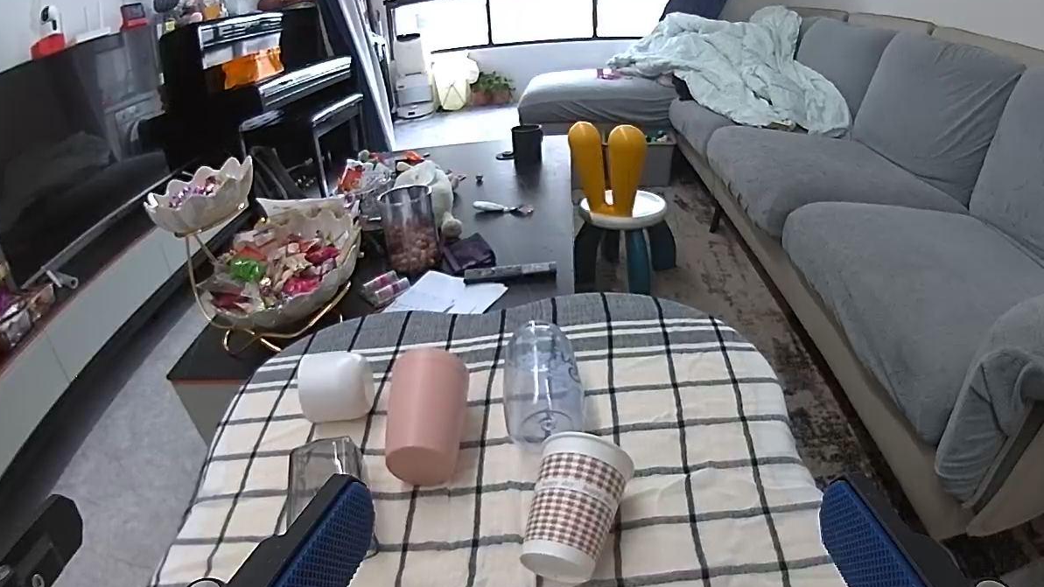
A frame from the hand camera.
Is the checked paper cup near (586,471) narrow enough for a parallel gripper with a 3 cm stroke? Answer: nope
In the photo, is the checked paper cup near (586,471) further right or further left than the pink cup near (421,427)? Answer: right
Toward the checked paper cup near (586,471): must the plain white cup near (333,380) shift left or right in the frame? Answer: right
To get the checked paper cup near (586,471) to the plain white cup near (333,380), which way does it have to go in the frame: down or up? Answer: up
